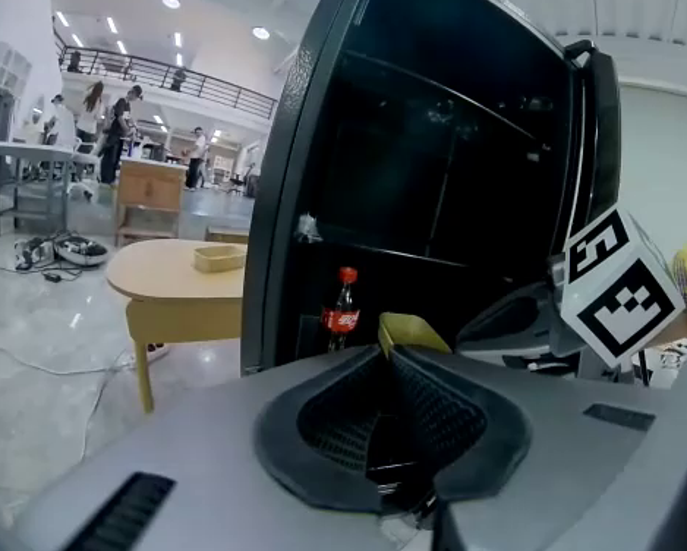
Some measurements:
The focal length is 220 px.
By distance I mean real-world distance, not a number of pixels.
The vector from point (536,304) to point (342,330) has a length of 265 millimetres.
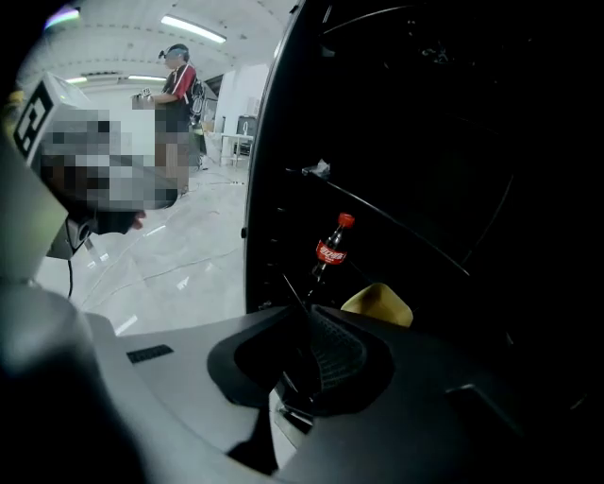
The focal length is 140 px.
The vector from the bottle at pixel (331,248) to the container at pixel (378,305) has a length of 177 millimetres.
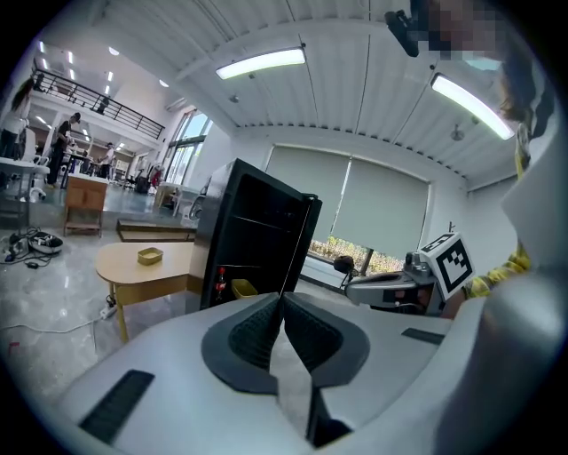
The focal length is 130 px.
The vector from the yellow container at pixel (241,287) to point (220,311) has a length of 736 millimetres.
